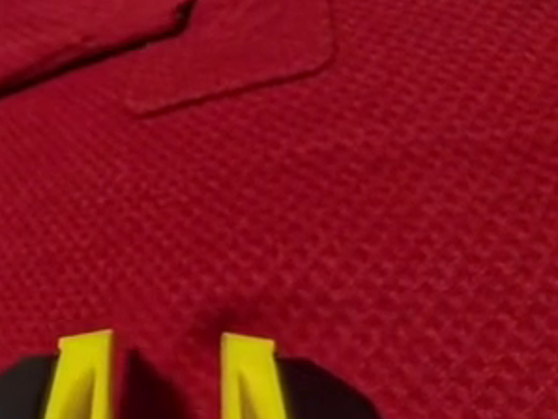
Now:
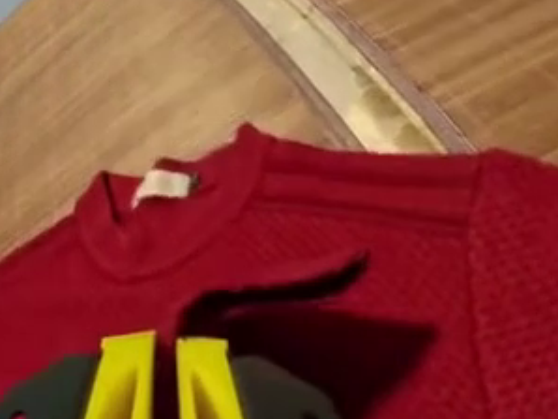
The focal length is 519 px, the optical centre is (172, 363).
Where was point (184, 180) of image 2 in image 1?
out of view
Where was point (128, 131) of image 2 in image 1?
out of view
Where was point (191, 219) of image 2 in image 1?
out of view
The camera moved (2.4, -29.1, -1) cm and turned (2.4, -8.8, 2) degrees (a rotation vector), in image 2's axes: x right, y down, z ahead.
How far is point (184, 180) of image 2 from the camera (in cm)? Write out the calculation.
Same point in image 1: out of view, so can't triangulate
Depth by eye ≈ 41.7 cm
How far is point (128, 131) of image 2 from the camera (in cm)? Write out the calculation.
Same point in image 1: out of view, so can't triangulate
Depth by eye ≈ 51.6 cm
